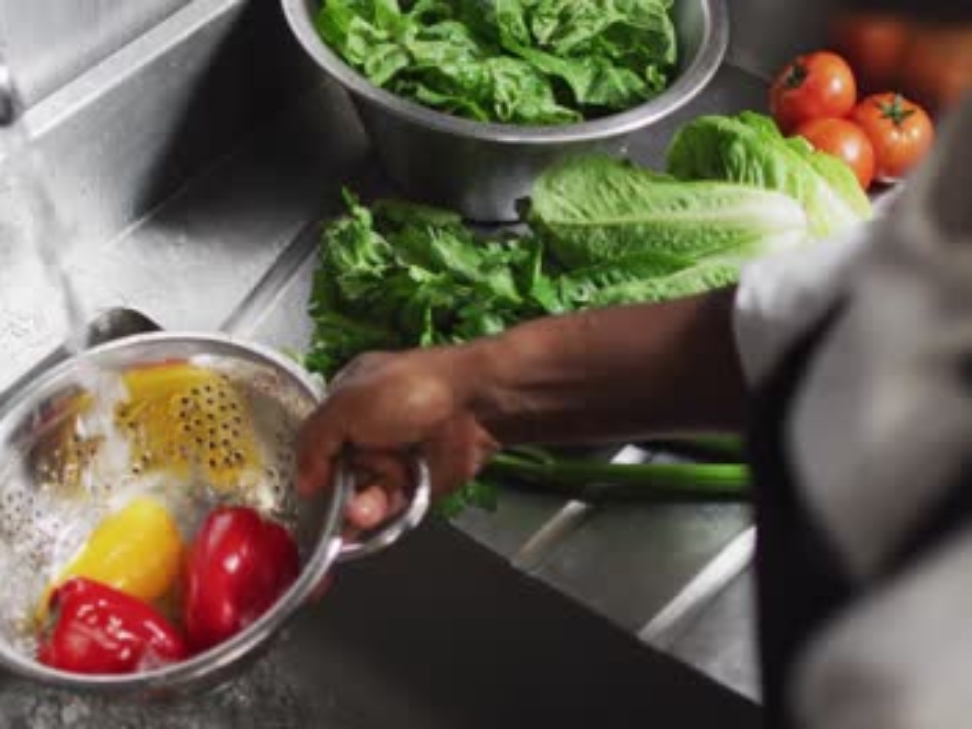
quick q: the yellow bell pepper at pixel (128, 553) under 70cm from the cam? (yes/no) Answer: no
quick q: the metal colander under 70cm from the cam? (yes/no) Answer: no
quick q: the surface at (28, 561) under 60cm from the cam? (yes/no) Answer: no
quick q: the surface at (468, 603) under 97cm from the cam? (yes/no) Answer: no
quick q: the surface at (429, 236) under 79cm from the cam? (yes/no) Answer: no
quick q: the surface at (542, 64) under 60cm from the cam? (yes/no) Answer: no
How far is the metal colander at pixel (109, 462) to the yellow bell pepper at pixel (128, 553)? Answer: About 6cm.
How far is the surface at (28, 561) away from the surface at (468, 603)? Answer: About 27cm.
